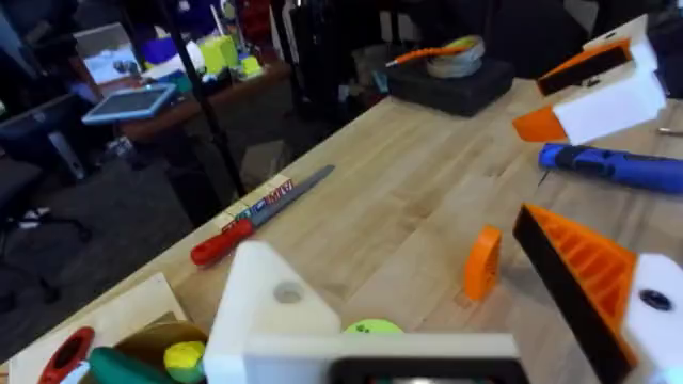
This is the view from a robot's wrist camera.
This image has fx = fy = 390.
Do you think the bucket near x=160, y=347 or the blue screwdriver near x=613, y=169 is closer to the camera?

the bucket

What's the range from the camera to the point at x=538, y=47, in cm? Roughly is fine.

149 cm

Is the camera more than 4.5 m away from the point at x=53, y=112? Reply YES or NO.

NO

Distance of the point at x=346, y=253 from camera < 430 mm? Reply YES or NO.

NO

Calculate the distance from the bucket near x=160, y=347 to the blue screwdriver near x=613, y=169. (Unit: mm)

634 mm

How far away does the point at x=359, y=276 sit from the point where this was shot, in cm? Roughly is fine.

52 cm

